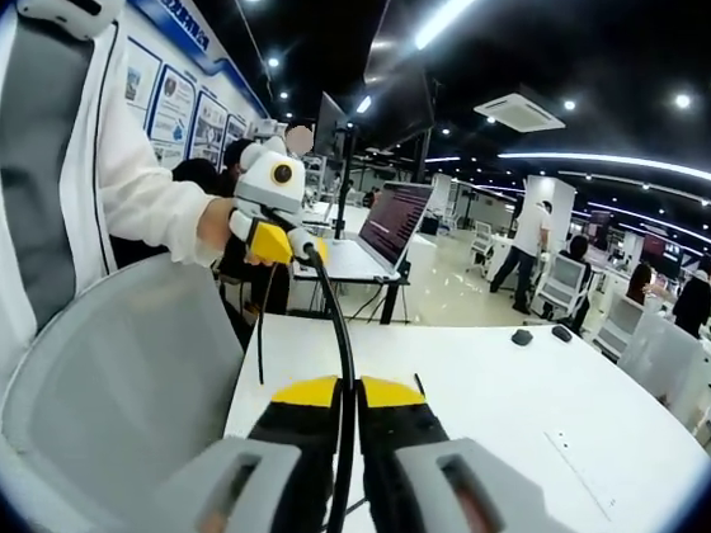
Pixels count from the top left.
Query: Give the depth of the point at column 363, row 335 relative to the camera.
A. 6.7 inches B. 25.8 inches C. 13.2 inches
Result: B. 25.8 inches
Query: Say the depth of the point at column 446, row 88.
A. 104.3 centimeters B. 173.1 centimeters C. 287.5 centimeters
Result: C. 287.5 centimeters
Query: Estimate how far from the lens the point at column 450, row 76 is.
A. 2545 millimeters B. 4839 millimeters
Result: A. 2545 millimeters
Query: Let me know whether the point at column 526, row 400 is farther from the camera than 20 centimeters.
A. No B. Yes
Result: B. Yes
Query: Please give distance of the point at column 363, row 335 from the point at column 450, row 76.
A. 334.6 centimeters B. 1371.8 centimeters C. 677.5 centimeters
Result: A. 334.6 centimeters
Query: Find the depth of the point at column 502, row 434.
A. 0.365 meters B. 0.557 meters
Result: A. 0.365 meters
